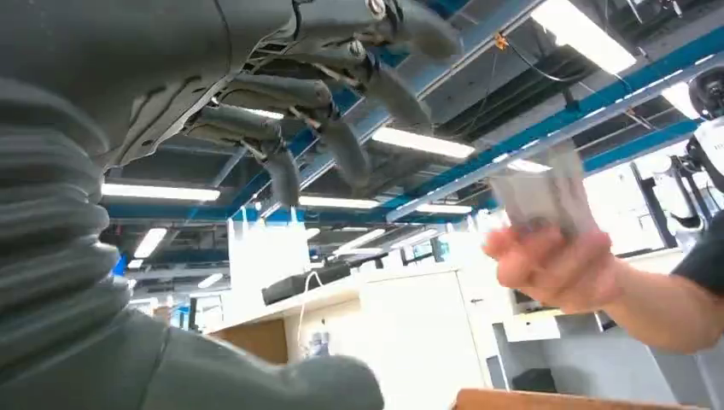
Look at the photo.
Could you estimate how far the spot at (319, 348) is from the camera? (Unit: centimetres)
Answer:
It's roughly 85.3 centimetres from the lens.
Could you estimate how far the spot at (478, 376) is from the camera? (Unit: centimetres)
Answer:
It's roughly 51.9 centimetres from the lens.
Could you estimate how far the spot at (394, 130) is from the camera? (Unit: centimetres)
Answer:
It's roughly 296.4 centimetres from the lens.
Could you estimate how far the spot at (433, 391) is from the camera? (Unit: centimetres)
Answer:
It's roughly 47.4 centimetres from the lens.
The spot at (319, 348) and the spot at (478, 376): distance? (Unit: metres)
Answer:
Approximately 0.439 metres.
